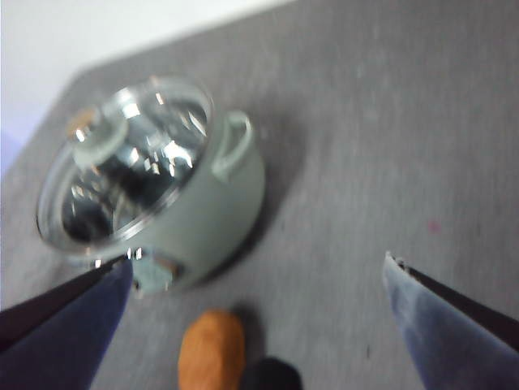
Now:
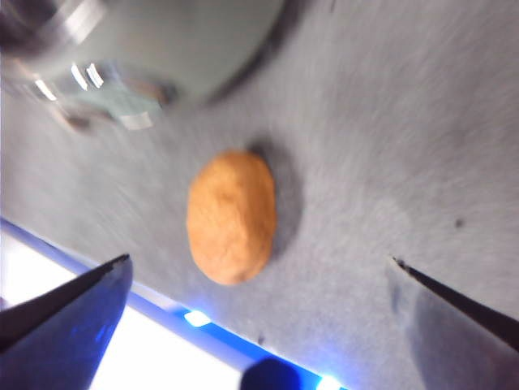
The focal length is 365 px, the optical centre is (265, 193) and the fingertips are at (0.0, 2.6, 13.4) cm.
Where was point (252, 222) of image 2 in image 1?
[226, 356]
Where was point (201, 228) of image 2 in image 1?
[189, 362]
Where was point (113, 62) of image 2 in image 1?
[152, 248]
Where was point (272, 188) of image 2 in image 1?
[244, 339]
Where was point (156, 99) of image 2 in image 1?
[171, 273]
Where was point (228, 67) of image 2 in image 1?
[217, 257]
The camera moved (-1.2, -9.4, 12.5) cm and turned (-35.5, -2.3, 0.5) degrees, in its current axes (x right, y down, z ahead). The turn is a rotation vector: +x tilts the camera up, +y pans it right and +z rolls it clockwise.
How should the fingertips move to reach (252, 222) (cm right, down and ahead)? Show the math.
In image 1: (226, 356)
Lens distortion: small
Corrected for the turn = (226, 356) rotated by (35.5, 2.3, -0.5) degrees = (244, 119)
Disparity in y = 119 - 222 = -103 px
Pixels from centre = 119 - 193 = -74 px
Depth = (focal length × move down - pixels from centre × move ahead) / disparity = (365 × (-9.4) - (-74) × 12.5) / (-103) = (-3431 - (-925)) / (-103) = -2506 / (-103) = 24.3 cm
Right of the camera = (x - centre x) × depth / focal length = (252 - 265) × 24.3 / 365 = -0.9 cm
Down from the camera = (y - centre y) × depth / focal length = (222 - 193) × 24.3 / 365 = 1.9 cm
From the fingertips = (right, down, depth) - fingertips = (-0.9, 1.9, 24.3) - (0.0, 2.6, 13.4) = (-0.9, -0.7, 10.9) cm
Between the fingers? no
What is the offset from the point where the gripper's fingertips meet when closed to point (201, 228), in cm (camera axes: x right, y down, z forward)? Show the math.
In image 1: (189, 362)
Lens distortion: small
Corrected for the turn = (189, 362) rotated by (35.5, 2.3, -0.5) degrees = (210, 125)
Disparity in y = 125 - 228 = -103 px
Pixels from centre = 125 - 193 = -68 px
Depth = (focal length × move down - pixels from centre × move ahead) / disparity = (365 × (-9.4) - (-68) × 12.5) / (-103) = (-3431 - (-850)) / (-103) = -2581 / (-103) = 25.1 cm
Right of the camera = (x - centre x) × depth / focal length = (201 - 265) × 25.1 / 365 = -4.4 cm
Down from the camera = (y - centre y) × depth / focal length = (228 - 193) × 25.1 / 365 = 2.4 cm
From the fingertips = (right, down, depth) - fingertips = (-4.4, 2.4, 25.1) - (0.0, 2.6, 13.4) = (-4.4, -0.2, 11.7) cm
Between the fingers? no
